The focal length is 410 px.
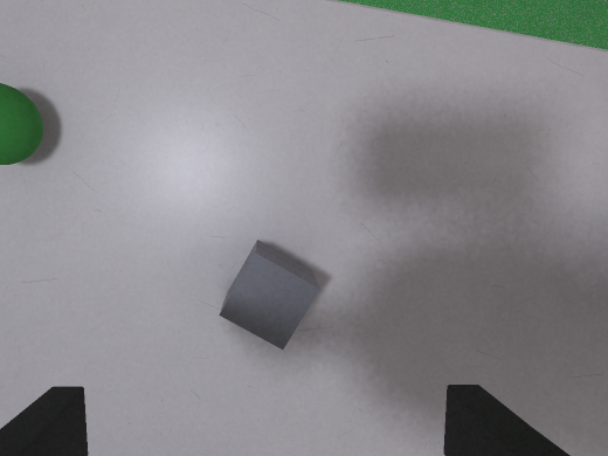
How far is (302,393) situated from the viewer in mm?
261

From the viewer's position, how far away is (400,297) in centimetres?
25.7

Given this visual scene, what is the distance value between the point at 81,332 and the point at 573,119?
0.32 meters

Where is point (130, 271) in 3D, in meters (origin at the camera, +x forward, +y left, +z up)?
(0.240, 0.107, -0.027)

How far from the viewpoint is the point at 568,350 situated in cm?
27.1

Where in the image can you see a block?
(270, 295)

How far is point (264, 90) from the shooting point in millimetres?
231

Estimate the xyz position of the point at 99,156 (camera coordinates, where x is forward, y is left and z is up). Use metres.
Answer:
(0.228, 0.121, 0.042)

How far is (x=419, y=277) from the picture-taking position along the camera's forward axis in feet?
0.84

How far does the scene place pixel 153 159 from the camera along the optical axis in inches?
9.11

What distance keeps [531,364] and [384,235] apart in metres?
0.13

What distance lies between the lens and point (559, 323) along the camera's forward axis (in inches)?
10.54

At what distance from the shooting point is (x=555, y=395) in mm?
275

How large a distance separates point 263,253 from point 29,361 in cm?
17.1
